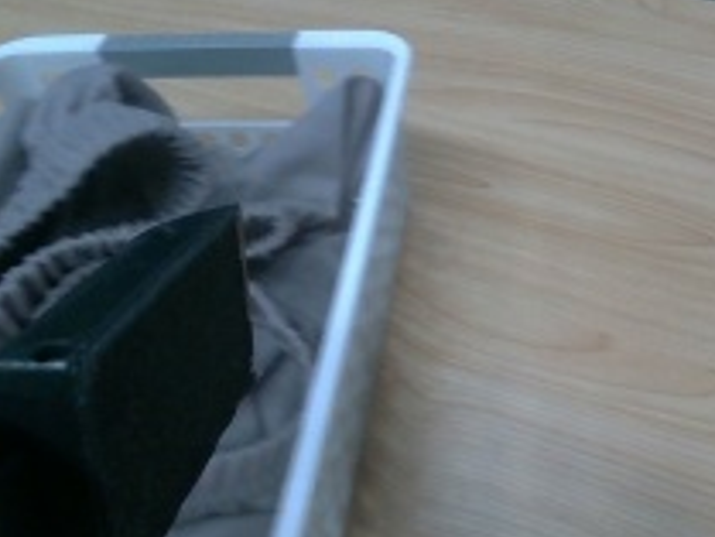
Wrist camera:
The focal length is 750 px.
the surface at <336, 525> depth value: 0.219 m
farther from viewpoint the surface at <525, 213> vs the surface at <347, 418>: the surface at <525, 213>
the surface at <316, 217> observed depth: 0.251 m
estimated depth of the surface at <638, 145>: 0.322 m
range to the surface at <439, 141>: 0.347 m
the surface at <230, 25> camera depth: 0.448 m
